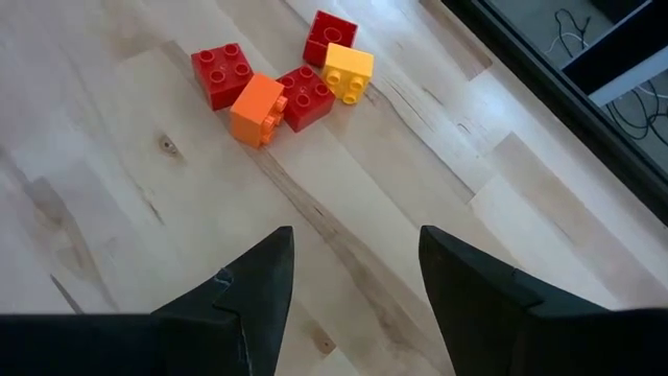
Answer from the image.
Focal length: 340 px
- If I tell the robot to shift its gripper leftward in the camera frame, will that help it reach the small orange block at (258, 108)?
- yes
- To open up the sideways distance to the small orange block at (258, 108), should the arm shift left or right as seen by the wrist camera?
- right
